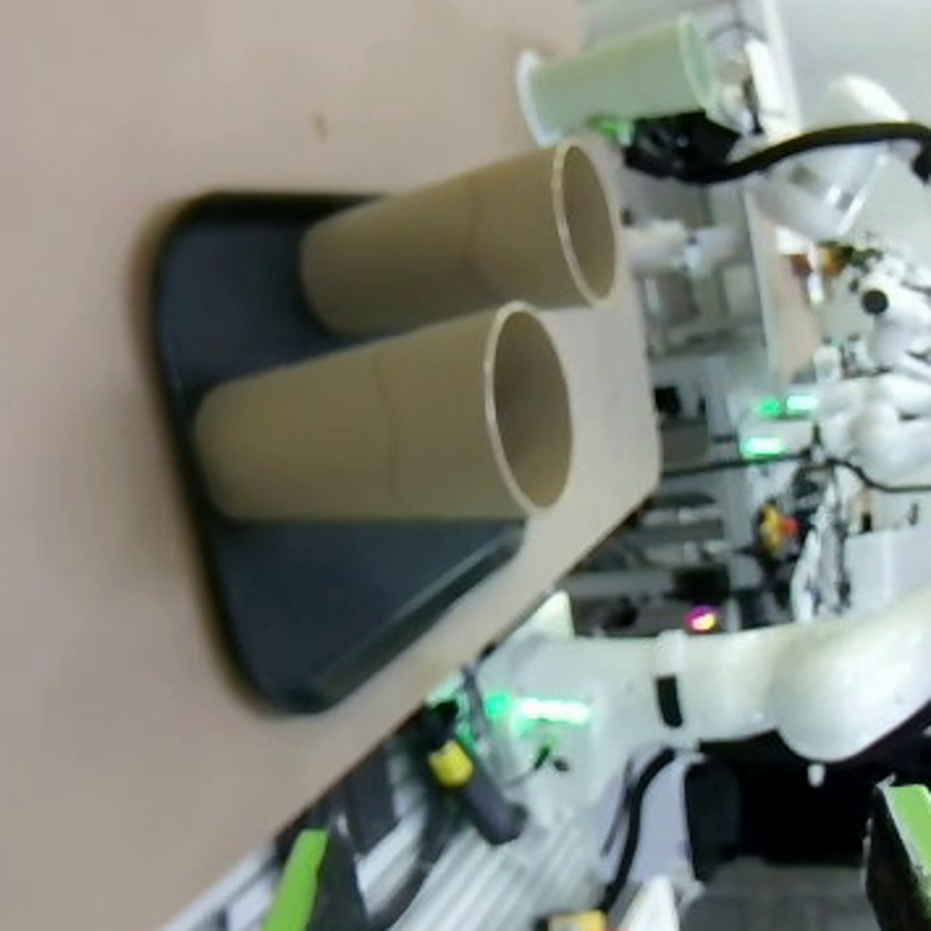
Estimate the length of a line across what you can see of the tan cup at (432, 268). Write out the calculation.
Real span ≈ 17.4 cm
Edges: (312, 306), (618, 211)
Apparent span = √((618 - 312)² + (306 - 211)²) = 320 px
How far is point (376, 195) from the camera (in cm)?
56.3
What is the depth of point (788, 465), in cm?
231.8
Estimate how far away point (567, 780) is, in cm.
98.6
